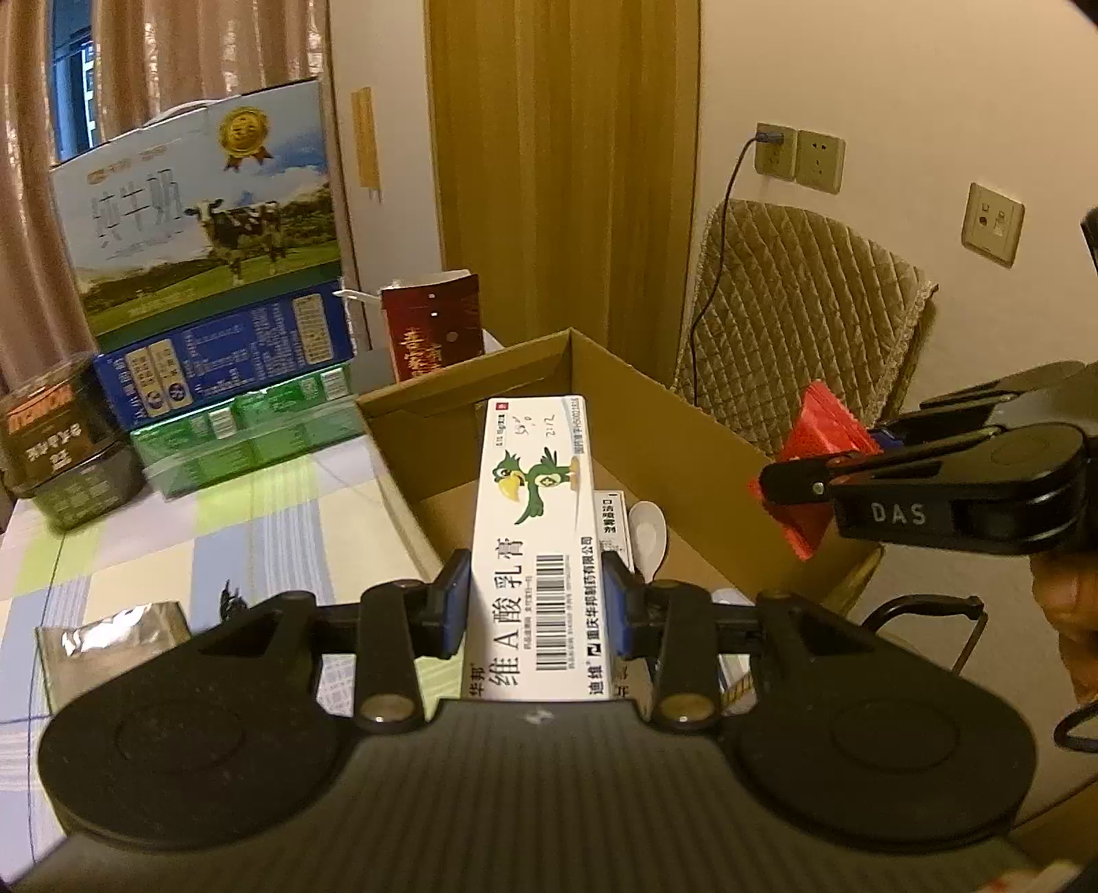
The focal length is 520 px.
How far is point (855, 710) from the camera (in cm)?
5.4
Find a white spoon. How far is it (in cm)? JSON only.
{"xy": [646, 519], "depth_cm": 42.7}
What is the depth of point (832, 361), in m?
0.68
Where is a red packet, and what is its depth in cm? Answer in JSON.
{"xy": [432, 317], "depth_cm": 49.9}
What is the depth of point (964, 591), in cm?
61.1
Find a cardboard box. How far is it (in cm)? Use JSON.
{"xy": [204, 212], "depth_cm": 34.6}
